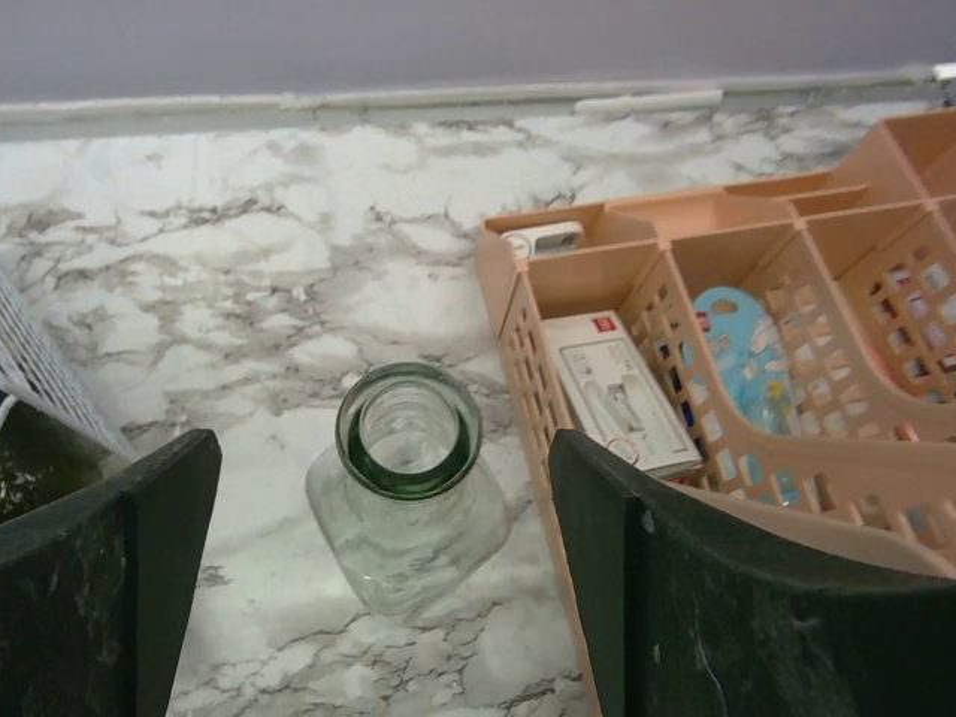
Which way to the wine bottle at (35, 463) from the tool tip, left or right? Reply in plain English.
To center on the wine bottle at (35, 463), the arm must translate left.
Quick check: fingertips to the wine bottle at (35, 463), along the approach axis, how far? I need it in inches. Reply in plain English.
Measured along the approach axis, the fingertips are short of the wine bottle at (35, 463) by 3.3 inches.
